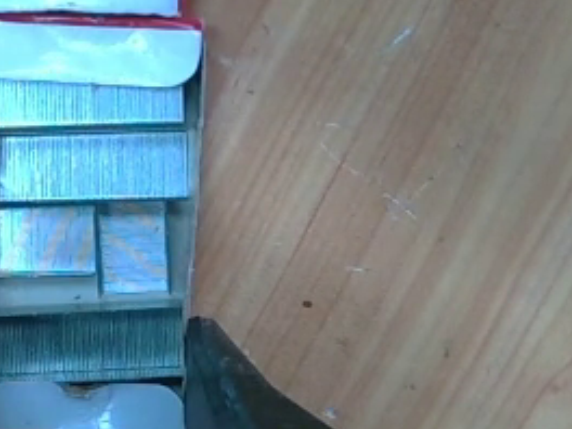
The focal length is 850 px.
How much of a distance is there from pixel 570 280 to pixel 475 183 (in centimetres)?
2.5

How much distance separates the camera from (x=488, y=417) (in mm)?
162

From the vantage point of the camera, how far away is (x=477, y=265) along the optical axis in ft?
0.527

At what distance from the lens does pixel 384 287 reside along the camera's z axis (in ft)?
0.519

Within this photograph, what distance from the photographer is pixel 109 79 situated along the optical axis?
13.8 centimetres

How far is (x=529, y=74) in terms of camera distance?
0.161 metres

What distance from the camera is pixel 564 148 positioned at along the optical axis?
0.532 ft

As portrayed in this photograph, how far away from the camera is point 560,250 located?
16.3 centimetres

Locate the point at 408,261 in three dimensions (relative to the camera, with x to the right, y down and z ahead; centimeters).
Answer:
(2.1, 0.8, 15.9)

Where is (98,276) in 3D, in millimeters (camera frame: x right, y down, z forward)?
(-33, 11, 145)

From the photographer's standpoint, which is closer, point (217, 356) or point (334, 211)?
point (217, 356)

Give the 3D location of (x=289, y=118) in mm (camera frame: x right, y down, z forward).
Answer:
(0, -17, 154)

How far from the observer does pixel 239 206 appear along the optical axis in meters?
0.153

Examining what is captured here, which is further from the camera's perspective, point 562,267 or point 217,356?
point 562,267

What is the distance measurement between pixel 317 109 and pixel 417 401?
5.6 cm

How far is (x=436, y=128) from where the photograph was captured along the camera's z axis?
0.520 feet

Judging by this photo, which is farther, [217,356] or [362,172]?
[362,172]

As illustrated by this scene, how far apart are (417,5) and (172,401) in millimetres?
83

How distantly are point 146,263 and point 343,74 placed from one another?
0.049 m

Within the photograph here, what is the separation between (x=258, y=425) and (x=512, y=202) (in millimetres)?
83
